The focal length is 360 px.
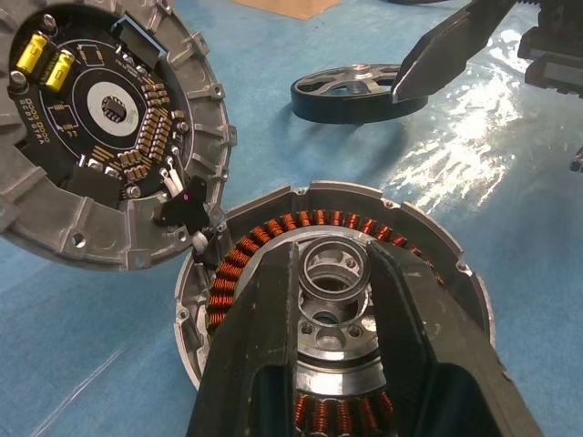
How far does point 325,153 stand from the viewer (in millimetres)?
210

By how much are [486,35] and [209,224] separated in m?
0.155

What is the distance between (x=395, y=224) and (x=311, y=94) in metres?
0.105

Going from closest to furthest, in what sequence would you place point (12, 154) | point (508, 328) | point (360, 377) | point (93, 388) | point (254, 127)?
point (12, 154), point (360, 377), point (93, 388), point (508, 328), point (254, 127)

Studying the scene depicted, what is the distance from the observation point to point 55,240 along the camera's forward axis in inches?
3.10

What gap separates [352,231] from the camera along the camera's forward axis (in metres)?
0.128

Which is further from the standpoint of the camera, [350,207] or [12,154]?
[350,207]

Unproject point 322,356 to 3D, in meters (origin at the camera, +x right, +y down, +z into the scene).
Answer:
(0.009, 0.037, 0.099)

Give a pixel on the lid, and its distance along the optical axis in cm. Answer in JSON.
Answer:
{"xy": [108, 127], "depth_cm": 9.8}

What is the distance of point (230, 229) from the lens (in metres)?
0.126

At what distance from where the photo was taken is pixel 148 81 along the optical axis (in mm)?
111

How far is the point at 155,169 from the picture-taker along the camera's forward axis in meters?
0.110

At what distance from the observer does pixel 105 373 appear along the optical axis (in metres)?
0.122

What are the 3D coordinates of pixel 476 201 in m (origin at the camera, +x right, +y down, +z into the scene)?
(0.099, -0.012, 0.187)

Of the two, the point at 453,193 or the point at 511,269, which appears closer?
the point at 511,269

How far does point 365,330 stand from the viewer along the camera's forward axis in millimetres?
103

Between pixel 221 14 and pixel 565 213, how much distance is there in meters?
0.347
